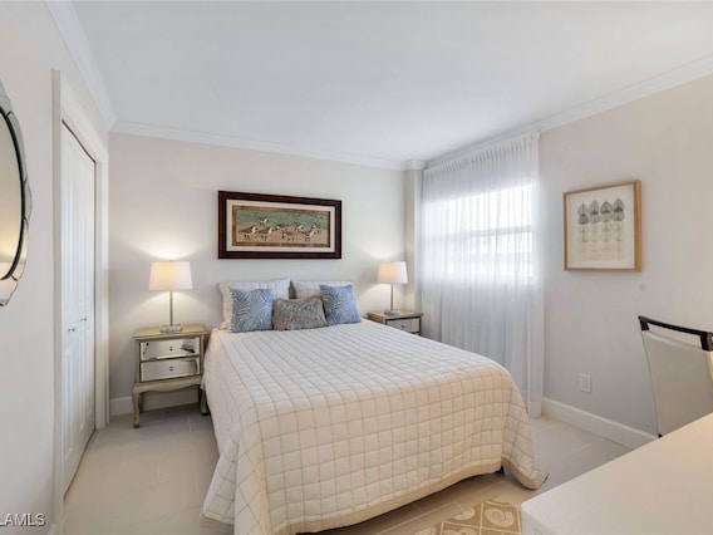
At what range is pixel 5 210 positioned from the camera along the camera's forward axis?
4.11 ft

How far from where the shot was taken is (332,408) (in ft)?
5.45

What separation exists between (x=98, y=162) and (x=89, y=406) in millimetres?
1869

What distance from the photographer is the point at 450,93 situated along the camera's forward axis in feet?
8.58

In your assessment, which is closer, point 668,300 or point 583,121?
point 668,300

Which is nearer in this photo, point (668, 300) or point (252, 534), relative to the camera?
point (252, 534)

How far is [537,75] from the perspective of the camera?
92.6 inches

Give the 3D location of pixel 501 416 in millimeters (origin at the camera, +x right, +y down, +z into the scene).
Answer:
(860, 882, 2114)

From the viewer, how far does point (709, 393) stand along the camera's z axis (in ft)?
5.08

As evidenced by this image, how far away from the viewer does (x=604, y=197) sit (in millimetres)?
2694

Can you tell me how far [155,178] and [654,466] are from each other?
3776 mm

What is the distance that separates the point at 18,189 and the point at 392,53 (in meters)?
1.92

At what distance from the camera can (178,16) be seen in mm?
1832

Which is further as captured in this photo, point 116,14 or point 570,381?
point 570,381

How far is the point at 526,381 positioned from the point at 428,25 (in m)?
2.90

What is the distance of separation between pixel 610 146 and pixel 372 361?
7.84ft

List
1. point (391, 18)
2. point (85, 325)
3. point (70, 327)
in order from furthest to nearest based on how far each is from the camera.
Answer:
point (85, 325) > point (70, 327) > point (391, 18)

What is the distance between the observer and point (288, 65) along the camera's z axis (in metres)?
2.26

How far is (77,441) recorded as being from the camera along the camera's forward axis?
232 centimetres

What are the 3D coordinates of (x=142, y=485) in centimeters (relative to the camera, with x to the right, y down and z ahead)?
(-128, 131, 216)

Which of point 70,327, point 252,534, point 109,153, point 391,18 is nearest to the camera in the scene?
point 252,534

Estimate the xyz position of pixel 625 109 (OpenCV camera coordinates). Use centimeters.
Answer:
(195, -114, 257)

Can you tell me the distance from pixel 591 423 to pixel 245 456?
2682 millimetres
